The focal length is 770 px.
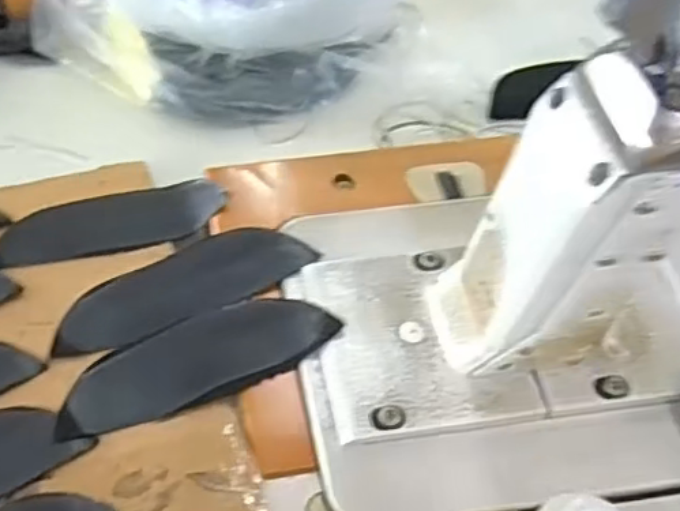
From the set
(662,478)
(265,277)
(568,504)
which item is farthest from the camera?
(265,277)

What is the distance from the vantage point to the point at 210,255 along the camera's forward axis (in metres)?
0.436

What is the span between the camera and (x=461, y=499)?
0.364 meters

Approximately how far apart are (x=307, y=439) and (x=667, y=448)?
170 mm

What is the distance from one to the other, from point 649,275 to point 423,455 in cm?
16.8

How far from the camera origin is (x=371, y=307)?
40.7cm

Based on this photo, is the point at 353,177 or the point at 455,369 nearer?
the point at 455,369

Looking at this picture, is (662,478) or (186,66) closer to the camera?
(662,478)

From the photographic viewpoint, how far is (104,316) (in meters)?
0.409

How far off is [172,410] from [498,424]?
157 mm

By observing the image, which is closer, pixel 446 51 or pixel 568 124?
pixel 568 124

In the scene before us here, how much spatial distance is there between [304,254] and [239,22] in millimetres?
174

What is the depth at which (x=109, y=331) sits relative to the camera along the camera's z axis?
0.402 metres

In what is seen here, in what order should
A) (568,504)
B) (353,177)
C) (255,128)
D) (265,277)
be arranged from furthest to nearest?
(255,128)
(353,177)
(265,277)
(568,504)

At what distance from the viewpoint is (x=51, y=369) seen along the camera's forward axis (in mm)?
385

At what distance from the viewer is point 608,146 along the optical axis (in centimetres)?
28.4

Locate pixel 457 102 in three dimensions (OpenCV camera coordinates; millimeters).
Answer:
(82, -110, 569)

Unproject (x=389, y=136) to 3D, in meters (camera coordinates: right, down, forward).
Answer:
(0.033, -0.083, 0.550)

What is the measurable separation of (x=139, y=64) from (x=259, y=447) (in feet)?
1.011

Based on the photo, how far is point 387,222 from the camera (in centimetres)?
44.8

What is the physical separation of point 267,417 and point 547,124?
187mm

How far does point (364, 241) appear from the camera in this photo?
17.09 inches

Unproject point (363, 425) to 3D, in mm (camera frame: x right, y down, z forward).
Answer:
(10, 81, 372)
